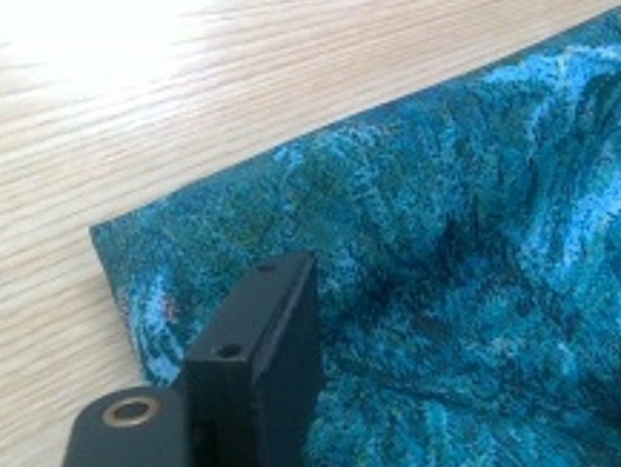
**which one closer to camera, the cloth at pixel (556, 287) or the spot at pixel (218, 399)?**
the spot at pixel (218, 399)

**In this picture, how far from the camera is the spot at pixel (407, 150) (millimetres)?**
around 100 mm

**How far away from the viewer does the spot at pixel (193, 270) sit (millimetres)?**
around 97 mm

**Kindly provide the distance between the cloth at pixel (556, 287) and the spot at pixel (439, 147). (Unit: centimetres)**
around 3.0 cm

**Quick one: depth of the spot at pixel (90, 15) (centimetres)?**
around 16.9 cm

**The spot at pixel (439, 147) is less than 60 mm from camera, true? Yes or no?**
no

